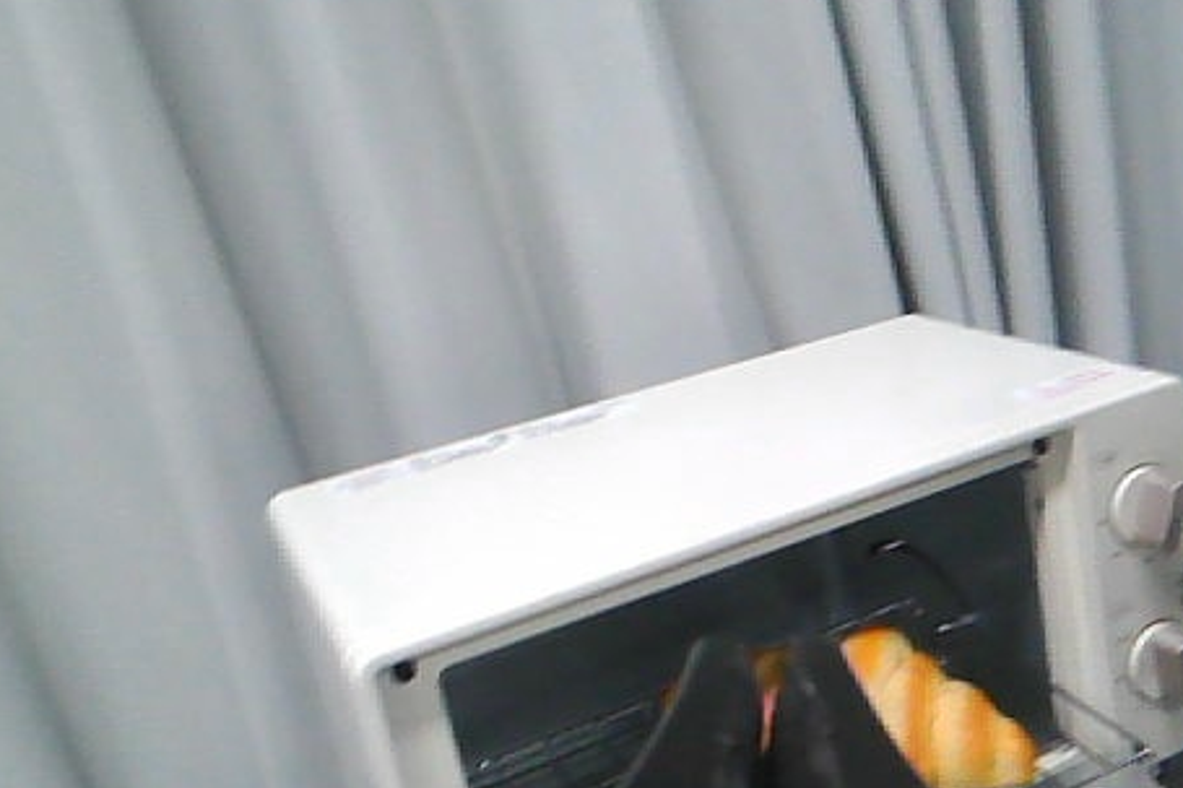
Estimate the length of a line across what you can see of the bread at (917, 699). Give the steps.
Actual size ≈ 8.2 cm
Edge pixels: (853, 635), (1005, 787)
Size in pixels = √((1005 - 853)² + (787 - 635)²) = 215 px
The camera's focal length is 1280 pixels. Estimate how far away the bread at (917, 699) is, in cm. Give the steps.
Distance from the camera = focal length · actual size / size in pixels = 1280 · 8.2 / 215 = 48.8 cm
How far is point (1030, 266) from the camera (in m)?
0.853
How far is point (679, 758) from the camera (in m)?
0.088
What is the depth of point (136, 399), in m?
0.631
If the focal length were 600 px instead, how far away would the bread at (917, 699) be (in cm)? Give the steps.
Distance from the camera = focal length · actual size / size in pixels = 600 · 8.2 / 215 = 22.9 cm
